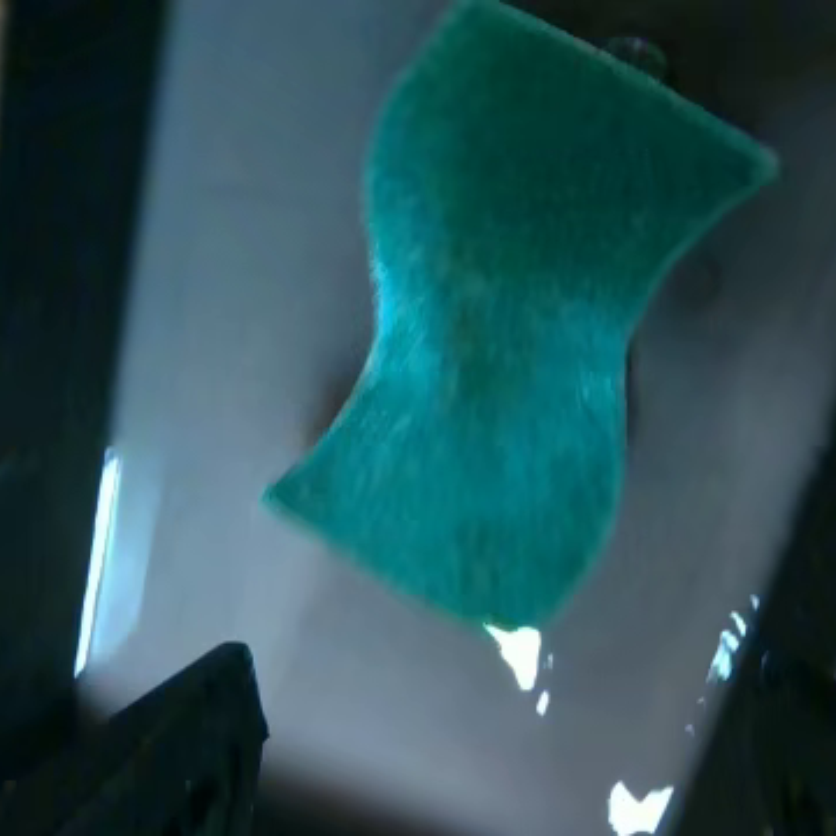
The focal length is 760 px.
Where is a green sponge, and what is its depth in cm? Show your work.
Location: (553, 173)
Opposite edges: (378, 577), (616, 60)
Apparent size = sqrt((616 - 378)^2 + (577 - 60)^2) = 569 px
Physical size ≈ 11.2 cm
Distance from the camera = focal length * physical size / apparent size = 760 * 11.2 / 569 = 15.0 cm
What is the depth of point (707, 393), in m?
0.176
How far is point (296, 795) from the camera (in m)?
0.218
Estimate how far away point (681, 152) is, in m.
0.138
